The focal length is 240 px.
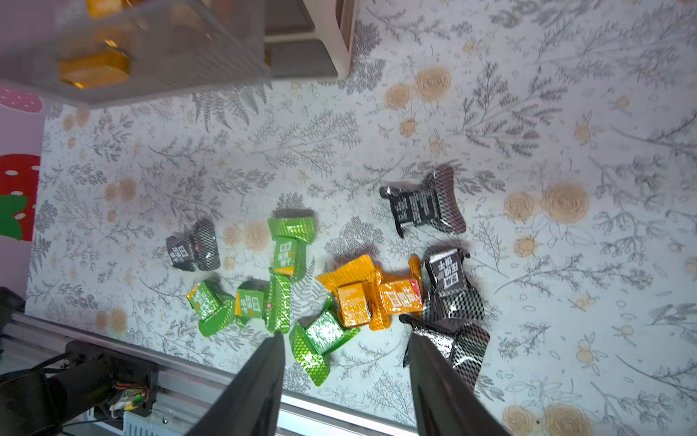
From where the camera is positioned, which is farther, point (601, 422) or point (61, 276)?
point (61, 276)

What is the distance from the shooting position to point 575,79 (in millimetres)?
251

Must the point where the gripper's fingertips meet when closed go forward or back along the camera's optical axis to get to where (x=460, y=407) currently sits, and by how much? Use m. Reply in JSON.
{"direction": "back", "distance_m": 0.036}

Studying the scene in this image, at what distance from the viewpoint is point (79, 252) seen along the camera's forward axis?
1.437ft

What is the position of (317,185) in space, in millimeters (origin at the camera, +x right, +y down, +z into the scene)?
(-35, -35, 323)

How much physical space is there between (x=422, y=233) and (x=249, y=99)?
0.298 m

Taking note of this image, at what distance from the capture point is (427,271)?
0.857 ft

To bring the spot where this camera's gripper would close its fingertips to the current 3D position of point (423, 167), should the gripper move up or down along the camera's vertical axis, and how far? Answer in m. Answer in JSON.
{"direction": "up", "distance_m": 0.102}

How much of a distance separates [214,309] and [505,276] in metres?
0.361

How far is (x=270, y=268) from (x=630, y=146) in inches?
15.96

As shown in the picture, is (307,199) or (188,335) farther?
(188,335)

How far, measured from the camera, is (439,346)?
0.840ft

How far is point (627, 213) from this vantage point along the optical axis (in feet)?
0.771

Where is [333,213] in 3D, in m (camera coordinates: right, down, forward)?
(-0.014, -0.001, 0.315)

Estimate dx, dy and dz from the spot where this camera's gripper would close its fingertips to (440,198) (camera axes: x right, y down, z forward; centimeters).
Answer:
(10.6, -6.7, 17.4)

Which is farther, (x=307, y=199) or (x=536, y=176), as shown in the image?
(x=307, y=199)

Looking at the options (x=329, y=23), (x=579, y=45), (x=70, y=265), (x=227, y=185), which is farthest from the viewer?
(x=70, y=265)

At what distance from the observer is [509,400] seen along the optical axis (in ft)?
0.827

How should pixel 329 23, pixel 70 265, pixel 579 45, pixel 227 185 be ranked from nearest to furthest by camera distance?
pixel 329 23
pixel 579 45
pixel 227 185
pixel 70 265

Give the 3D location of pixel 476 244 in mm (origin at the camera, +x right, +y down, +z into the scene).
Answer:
(146, 31, 268)

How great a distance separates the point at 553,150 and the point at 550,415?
24.9 cm

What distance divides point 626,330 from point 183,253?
0.512 metres

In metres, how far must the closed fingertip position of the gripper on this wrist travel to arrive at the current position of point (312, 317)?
0.235

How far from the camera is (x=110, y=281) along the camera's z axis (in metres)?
0.414

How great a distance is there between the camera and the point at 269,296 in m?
0.319

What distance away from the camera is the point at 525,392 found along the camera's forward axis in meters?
0.249

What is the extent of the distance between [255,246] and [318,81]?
22.7 centimetres
